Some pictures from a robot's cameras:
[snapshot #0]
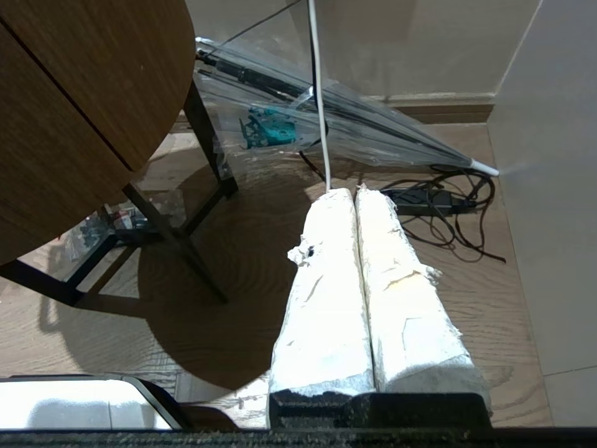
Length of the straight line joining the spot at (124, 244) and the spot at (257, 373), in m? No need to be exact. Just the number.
0.37
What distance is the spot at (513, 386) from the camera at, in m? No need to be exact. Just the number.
0.64
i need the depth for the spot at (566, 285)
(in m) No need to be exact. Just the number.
0.55
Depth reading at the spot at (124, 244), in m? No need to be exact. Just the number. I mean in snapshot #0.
0.80
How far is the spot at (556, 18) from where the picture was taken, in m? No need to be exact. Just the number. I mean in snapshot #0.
0.55
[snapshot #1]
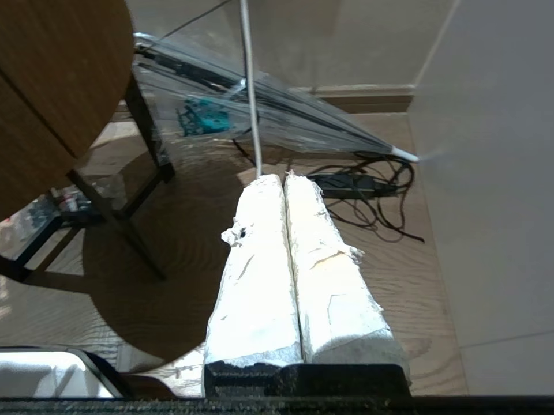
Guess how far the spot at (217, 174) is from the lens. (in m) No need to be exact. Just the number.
0.81
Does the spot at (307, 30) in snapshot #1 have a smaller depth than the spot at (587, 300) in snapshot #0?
No.
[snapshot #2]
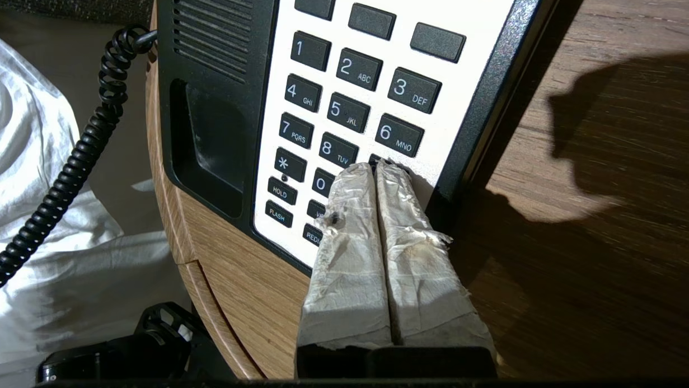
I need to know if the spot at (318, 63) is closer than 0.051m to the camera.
No.
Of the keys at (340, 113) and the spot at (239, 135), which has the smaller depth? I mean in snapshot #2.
keys at (340, 113)
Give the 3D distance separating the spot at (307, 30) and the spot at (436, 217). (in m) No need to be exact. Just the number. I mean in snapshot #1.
0.43
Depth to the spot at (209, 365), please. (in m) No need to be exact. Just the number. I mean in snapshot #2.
0.53
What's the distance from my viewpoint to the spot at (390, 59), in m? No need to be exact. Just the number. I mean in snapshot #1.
0.75
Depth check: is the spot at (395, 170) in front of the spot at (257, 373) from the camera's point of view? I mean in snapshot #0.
No.
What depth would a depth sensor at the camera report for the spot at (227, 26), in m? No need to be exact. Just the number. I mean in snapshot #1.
0.65
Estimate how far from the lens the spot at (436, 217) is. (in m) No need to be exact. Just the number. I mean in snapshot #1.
0.74
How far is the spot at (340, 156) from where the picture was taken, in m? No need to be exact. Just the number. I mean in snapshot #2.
0.13
